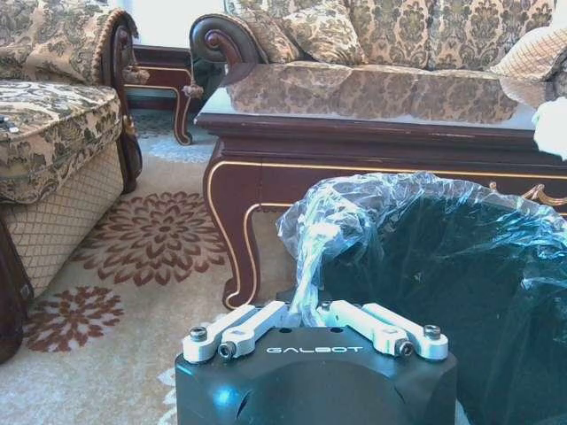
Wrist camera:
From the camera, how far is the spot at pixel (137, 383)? 69.9 cm.
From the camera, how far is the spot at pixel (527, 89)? 121.8 cm.
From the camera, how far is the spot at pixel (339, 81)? 106.0 cm.
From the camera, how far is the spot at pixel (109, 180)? 117.8 cm.
